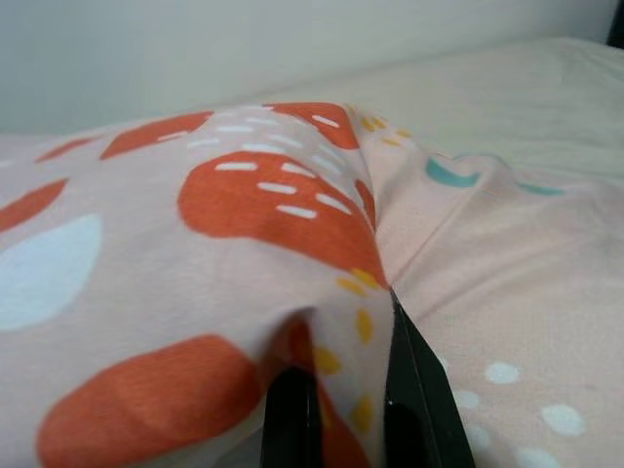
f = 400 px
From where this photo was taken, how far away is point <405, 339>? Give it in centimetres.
7.4 cm
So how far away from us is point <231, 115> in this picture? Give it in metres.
0.125 m
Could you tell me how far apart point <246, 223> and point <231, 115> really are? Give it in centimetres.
6.5 cm
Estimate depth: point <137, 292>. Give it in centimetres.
6.7 cm
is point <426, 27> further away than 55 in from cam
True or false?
False
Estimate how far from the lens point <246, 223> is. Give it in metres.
0.072 m
